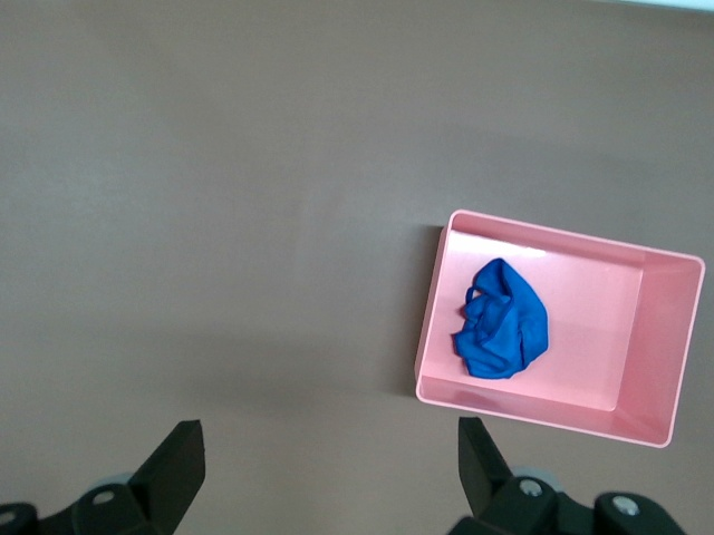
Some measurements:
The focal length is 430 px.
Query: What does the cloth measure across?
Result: 135 millimetres.
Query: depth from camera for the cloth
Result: 581 millimetres.
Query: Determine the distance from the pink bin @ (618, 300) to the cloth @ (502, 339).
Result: 200 millimetres.
